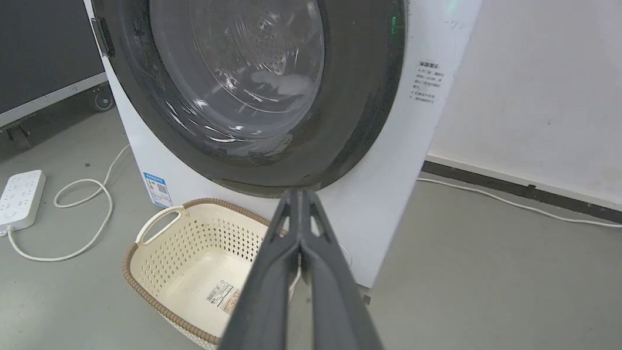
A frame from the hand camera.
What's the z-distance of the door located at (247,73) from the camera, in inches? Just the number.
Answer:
18.3
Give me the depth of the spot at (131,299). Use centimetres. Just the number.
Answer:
57.4
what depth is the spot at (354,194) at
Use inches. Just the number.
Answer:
19.1
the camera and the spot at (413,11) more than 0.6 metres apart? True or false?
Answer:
False.
